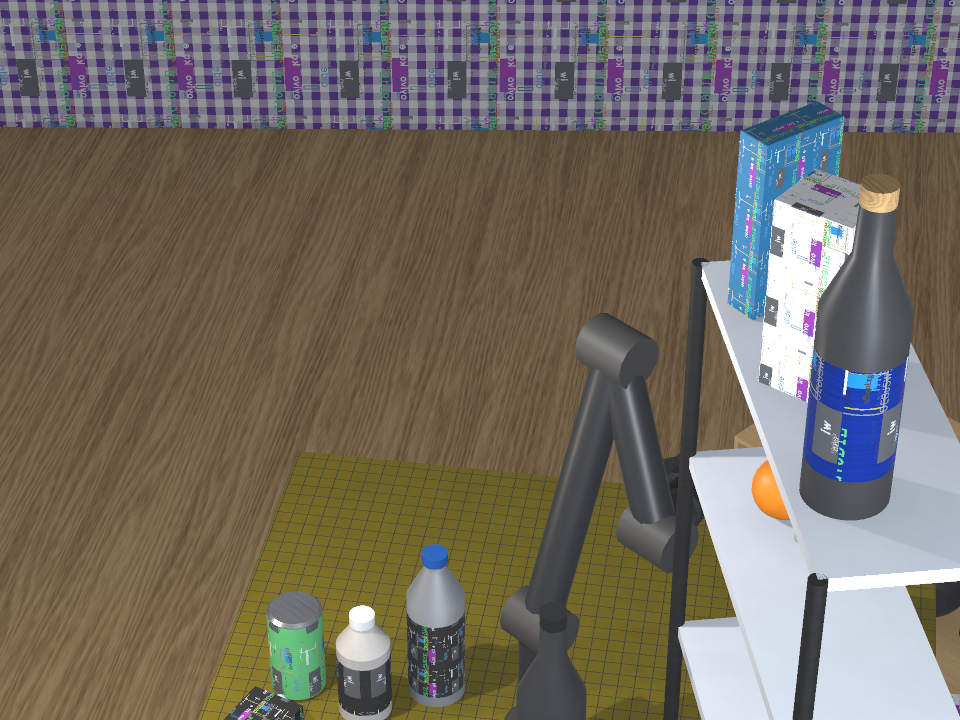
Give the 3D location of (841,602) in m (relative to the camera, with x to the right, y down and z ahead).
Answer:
(0.342, 0.229, 2.152)

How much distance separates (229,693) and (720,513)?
76.2 cm

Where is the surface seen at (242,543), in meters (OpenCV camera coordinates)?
(-0.450, 0.348, 4.316)

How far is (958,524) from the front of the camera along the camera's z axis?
1.882 metres

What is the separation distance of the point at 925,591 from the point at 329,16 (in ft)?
9.625

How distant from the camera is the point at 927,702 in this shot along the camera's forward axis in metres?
2.042

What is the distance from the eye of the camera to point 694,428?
2316 millimetres

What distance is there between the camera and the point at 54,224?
5.254m

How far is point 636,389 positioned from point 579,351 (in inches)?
2.89

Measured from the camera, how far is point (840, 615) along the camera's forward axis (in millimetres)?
2137

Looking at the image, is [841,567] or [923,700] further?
[923,700]

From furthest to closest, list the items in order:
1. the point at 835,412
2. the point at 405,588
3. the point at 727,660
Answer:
the point at 405,588
the point at 727,660
the point at 835,412

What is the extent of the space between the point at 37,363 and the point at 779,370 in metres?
3.024

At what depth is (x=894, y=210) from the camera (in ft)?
5.733

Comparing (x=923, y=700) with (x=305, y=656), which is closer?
(x=923, y=700)

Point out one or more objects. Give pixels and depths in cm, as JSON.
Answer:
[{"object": "can", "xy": [296, 645], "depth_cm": 267.2}]

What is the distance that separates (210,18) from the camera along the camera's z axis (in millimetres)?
5448

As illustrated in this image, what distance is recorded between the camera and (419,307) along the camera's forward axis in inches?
195.76
